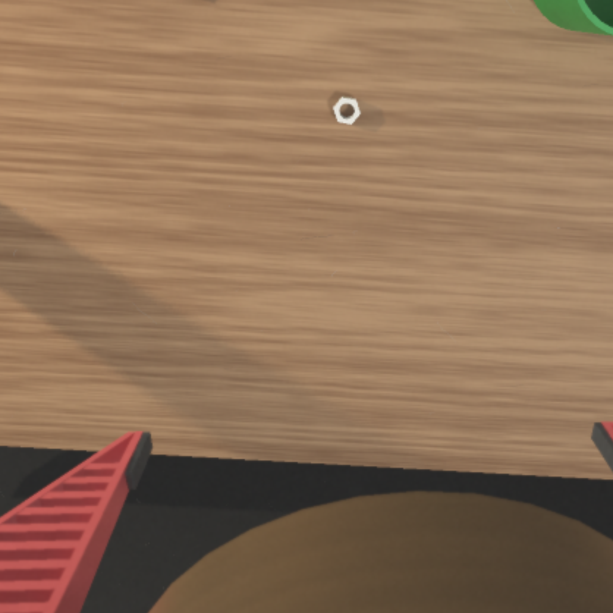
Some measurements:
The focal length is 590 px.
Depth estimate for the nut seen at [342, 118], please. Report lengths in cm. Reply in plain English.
In this image, the depth of the nut seen at [342, 118] is roughly 39.5 cm.
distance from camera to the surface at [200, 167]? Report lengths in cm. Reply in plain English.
In camera coordinates, the surface at [200, 167] has a depth of 42.7 cm.
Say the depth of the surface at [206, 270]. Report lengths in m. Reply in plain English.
The depth of the surface at [206, 270] is 0.465 m.
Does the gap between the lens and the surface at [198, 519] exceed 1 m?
No
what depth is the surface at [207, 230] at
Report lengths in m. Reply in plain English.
The camera sees the surface at [207, 230] at a depth of 0.450 m.
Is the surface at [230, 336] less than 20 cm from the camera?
No
